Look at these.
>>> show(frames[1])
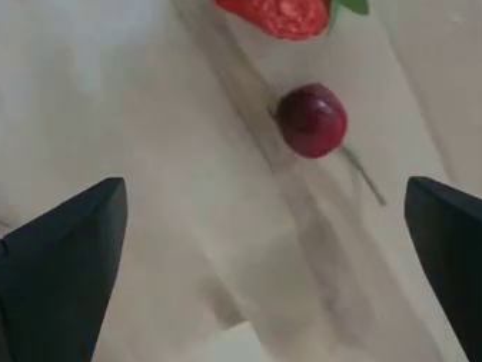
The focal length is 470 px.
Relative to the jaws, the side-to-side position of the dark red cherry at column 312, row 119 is 12 mm to the right.
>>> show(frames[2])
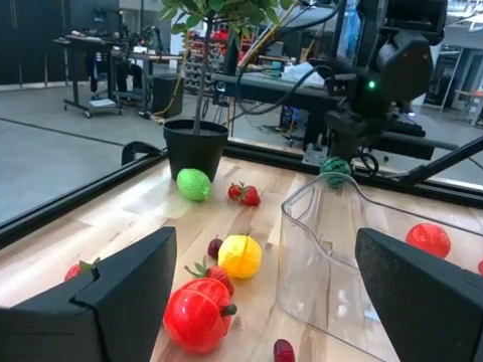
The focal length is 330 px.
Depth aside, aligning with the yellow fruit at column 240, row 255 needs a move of 9 mm to the left and 143 mm down.
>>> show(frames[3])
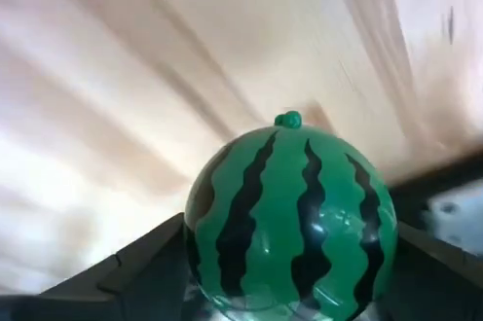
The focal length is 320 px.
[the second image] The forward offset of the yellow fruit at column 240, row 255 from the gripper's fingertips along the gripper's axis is 216 mm.
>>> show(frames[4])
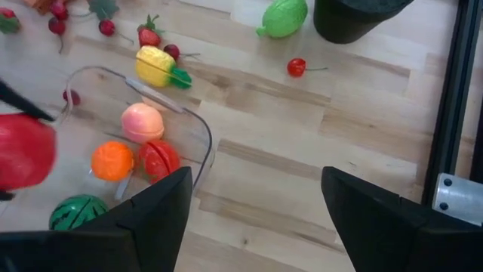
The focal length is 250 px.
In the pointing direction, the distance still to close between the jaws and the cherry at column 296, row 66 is 255 mm.
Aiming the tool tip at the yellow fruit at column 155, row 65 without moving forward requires 123 mm to the left and 28 mm up.
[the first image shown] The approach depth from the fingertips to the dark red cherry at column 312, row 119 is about 33 mm.
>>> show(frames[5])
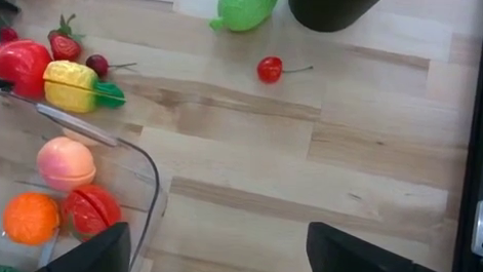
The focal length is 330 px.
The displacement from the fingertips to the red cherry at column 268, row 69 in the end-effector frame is 62 mm to the right, 42 mm up and 255 mm forward.
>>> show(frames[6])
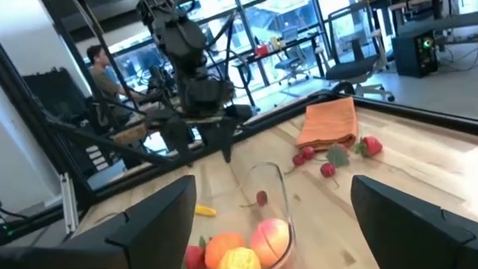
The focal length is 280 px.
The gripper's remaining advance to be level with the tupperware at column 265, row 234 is 154 mm.
